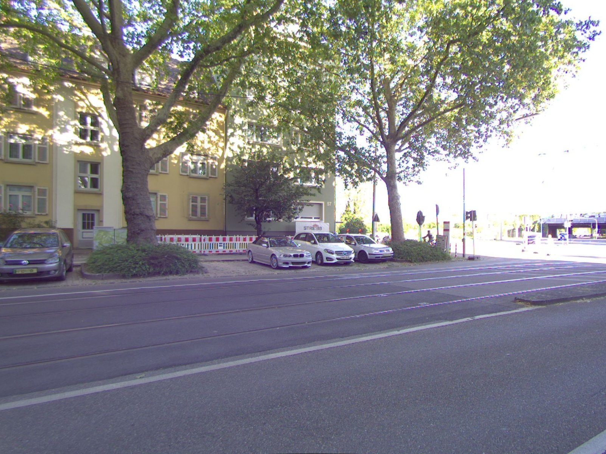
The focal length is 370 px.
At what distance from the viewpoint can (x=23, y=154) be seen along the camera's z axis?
22697 millimetres

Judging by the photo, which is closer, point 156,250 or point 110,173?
point 156,250

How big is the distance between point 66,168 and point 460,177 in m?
24.5

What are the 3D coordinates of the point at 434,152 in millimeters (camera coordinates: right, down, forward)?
(10823, -5891, 30251)

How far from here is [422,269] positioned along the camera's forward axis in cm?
1376

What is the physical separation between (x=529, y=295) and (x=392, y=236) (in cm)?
1443

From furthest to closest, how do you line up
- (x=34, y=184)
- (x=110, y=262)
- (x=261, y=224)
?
(x=261, y=224) → (x=34, y=184) → (x=110, y=262)

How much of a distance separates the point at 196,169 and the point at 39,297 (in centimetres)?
2034

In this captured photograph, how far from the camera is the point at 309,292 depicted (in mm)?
8535

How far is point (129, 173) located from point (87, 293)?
22.6 ft

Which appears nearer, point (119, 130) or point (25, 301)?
point (25, 301)

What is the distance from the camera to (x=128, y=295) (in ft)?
26.8

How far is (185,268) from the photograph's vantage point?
13.7 m

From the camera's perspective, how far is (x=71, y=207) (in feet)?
76.5

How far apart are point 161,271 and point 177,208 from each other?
14.2 meters

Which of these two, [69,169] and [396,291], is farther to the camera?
[69,169]

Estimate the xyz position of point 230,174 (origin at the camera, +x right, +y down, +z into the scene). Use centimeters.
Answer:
(-539, -375, 2809)

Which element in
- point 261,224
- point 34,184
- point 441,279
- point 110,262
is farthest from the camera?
point 261,224

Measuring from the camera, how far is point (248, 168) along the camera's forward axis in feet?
82.7

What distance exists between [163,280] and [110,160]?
16.6 m

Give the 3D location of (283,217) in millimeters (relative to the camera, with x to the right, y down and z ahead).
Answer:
(-1568, -757, 30356)

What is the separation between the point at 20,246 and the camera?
11.4 meters

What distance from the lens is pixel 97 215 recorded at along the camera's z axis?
79.3 ft
